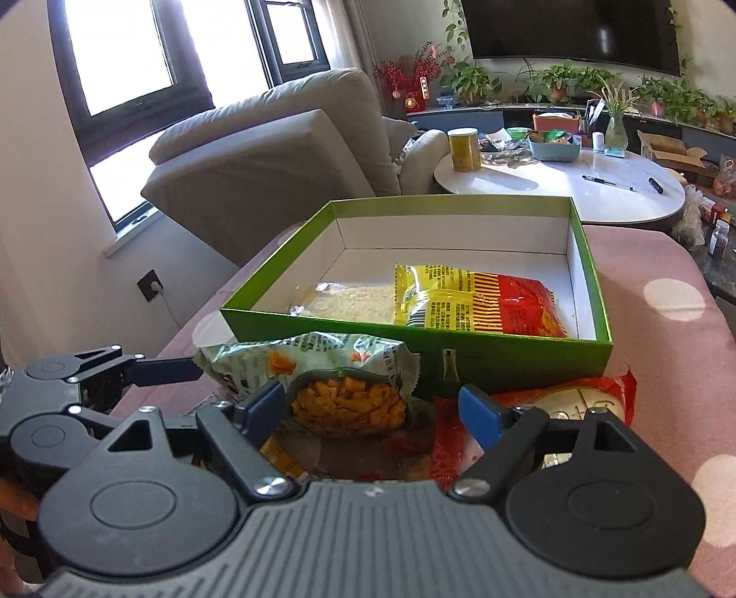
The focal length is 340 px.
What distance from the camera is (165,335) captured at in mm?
1071

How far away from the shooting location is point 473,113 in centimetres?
192.6

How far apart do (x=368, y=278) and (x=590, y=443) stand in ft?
1.043

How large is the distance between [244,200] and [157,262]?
613 millimetres

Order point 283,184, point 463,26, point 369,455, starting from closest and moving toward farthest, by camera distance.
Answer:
1. point 369,455
2. point 283,184
3. point 463,26

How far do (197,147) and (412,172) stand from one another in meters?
0.522

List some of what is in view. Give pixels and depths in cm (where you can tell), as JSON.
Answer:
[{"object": "yellow-and-red snack bag", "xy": [477, 301], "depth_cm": 23.3}, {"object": "pale clear-wrapped pack", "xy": [355, 299]}, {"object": "green box", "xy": [594, 293], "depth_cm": 18.9}, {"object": "white round table", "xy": [566, 183], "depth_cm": 70.5}]

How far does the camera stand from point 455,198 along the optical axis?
1.095 feet

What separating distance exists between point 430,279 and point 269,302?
150 millimetres

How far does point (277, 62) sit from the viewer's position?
4.961 ft

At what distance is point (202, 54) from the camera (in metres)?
1.132

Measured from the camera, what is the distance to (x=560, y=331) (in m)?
0.217

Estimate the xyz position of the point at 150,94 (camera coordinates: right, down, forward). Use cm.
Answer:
(-84.4, -80.6, 90.9)

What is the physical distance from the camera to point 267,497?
5.3cm

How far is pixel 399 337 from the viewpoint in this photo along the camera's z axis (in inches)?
7.84

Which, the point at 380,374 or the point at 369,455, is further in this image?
the point at 369,455

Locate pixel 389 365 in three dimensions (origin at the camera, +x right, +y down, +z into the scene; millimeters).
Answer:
(9, 29, 164)
